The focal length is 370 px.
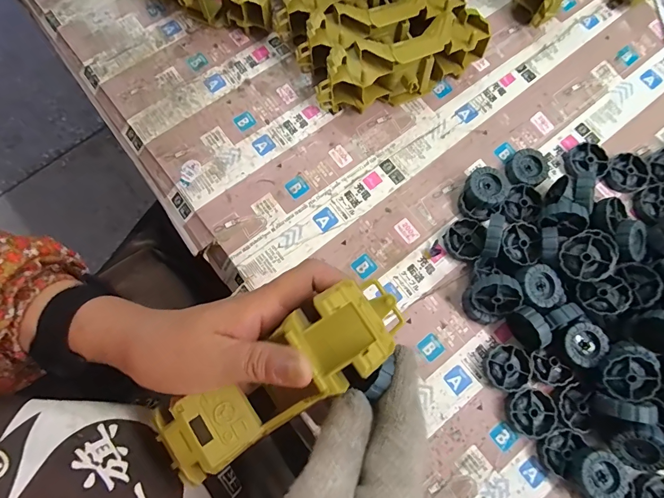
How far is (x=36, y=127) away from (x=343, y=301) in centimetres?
151.1

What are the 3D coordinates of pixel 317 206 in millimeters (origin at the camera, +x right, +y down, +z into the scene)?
(-14, -42, 370)

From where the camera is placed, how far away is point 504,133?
0.392m

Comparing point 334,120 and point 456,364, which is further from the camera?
point 334,120

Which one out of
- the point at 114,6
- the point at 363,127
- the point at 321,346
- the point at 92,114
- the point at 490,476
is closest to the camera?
the point at 321,346

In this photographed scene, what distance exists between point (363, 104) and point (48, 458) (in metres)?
0.364

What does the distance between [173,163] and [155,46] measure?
6.12 inches

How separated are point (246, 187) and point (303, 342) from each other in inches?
8.32

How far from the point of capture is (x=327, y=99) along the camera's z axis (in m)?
0.372

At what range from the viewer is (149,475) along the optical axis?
0.249 metres

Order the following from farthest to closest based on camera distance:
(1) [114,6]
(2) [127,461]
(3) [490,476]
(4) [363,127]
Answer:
(1) [114,6] → (4) [363,127] → (3) [490,476] → (2) [127,461]

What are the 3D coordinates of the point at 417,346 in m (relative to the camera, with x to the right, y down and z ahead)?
(0.078, 0.089, 0.342)

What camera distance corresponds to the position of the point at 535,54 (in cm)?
41.3

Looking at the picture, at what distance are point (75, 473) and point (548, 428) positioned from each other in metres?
0.348

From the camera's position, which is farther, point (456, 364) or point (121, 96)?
point (121, 96)

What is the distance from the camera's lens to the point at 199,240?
0.367 m

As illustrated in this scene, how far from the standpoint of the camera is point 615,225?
350 millimetres

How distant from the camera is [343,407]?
8.81 inches

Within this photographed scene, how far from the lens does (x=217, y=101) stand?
406 millimetres

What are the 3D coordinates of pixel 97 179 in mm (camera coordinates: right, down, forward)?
(-765, -228, 1221)

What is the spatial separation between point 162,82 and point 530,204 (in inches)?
16.12

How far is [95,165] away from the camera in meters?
1.216

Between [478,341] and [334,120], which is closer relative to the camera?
[478,341]
